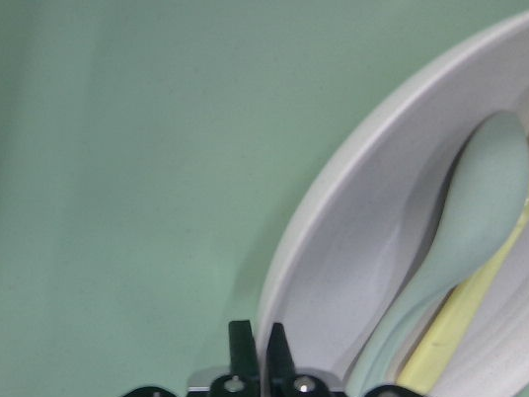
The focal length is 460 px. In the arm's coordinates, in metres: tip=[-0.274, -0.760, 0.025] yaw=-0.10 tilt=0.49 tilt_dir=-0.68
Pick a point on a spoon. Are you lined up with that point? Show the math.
Spoon: pixel (487, 193)
Spot straight below the gripper: (221, 299)
Gap right in the picture ≈ 0.096 m
Gap up in the picture ≈ 0.041 m
Picture right, in the arm's axes = (cos(yaw), sin(yaw)) = (cos(-0.10), sin(-0.10)) = (0.995, -0.100)
Picture up, in the arm's axes = (-sin(yaw), cos(yaw)) = (0.100, 0.995)
Move = gap right * picture right + gap up * picture up = 0.096 * (0.995, -0.100) + 0.041 * (0.100, 0.995) = (0.100, 0.031) m
Target = tip + move = (-0.274, -0.760) + (0.100, 0.031) = (-0.174, -0.729) m
Length of the move = sqrt(0.100^2 + 0.031^2) = 0.105 m
Lined up (within 0.02 m)? 0.105 >= 0.02, so no
